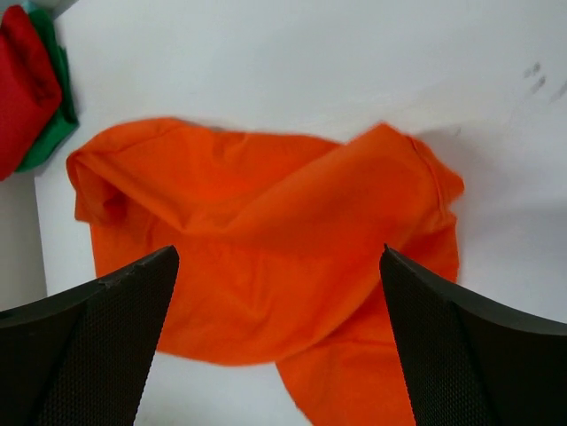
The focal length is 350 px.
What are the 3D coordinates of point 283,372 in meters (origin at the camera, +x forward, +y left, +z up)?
(0.354, 0.009, -0.165)

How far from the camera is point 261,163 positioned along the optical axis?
1.163ft

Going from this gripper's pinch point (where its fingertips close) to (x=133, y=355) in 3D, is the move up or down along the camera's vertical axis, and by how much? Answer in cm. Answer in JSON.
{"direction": "down", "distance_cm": 2.7}

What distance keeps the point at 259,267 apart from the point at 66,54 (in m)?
0.515

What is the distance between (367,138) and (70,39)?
0.574m

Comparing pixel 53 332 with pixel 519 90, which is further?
pixel 519 90

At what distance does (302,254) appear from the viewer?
31.9 cm

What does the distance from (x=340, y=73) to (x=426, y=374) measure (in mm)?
272

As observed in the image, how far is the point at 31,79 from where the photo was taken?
53.3 cm

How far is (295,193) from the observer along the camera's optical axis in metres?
0.269

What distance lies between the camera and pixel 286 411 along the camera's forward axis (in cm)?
36.8

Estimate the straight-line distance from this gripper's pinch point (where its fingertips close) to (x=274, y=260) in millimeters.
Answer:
209

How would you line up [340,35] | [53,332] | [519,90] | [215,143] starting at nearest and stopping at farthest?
[53,332] < [519,90] < [340,35] < [215,143]

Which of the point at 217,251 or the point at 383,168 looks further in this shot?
the point at 217,251

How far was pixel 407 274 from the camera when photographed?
11.5cm

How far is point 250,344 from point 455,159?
27.6 cm

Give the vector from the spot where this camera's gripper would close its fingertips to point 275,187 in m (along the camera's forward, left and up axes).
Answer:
(0.137, 0.008, 0.038)

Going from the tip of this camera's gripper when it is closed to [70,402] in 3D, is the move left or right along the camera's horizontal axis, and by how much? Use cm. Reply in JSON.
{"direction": "left", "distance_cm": 4.5}

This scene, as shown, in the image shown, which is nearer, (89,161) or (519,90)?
(519,90)

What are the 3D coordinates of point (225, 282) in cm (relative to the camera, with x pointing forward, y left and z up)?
(39.7, 7.5, -8.2)

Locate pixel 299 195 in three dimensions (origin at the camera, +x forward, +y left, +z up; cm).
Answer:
(26.8, -0.6, 1.1)

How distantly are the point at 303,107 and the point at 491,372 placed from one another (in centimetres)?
29.8

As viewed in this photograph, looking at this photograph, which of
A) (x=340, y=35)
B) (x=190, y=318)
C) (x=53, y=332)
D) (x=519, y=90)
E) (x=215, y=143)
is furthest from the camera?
(x=190, y=318)

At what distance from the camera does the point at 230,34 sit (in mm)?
378

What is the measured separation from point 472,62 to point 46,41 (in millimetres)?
655

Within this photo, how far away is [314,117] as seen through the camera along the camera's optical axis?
1.077 ft

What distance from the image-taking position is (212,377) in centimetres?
42.8
